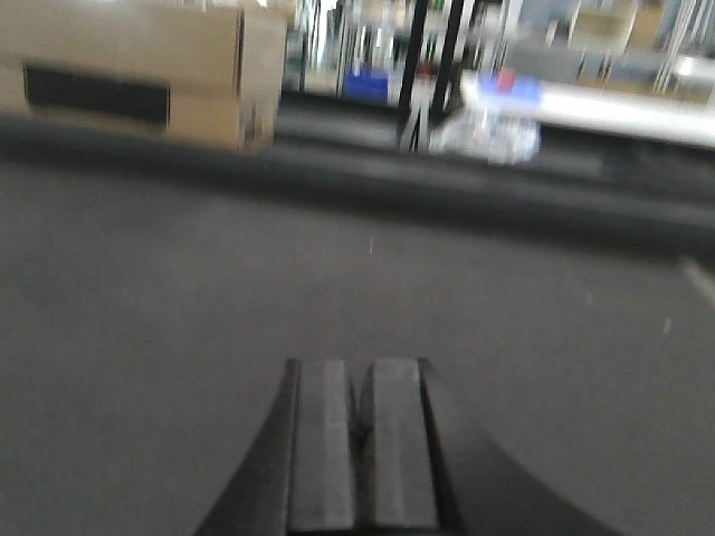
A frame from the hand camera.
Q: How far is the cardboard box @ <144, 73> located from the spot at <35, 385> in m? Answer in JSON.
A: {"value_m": 0.537}
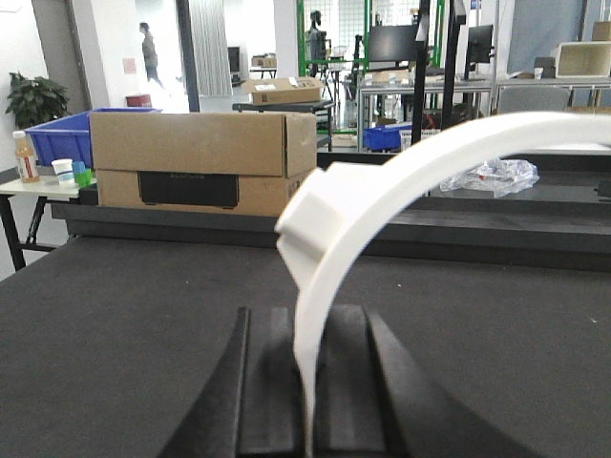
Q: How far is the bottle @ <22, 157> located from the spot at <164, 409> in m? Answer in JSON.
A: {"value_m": 1.437}
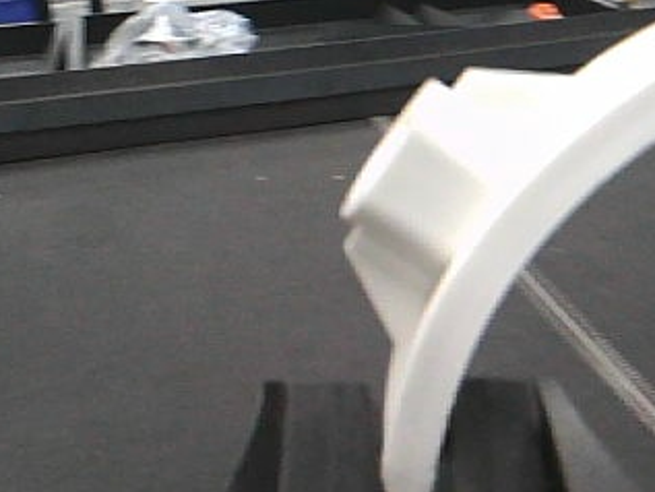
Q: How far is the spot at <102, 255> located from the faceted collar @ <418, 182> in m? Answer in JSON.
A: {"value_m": 0.971}
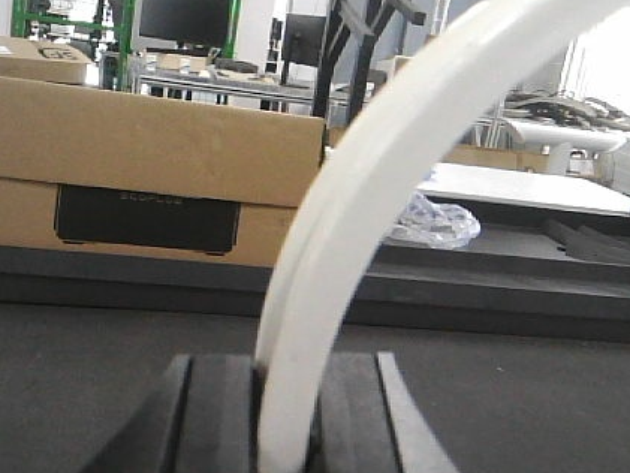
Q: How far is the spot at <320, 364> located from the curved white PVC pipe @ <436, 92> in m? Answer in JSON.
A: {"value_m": 0.035}
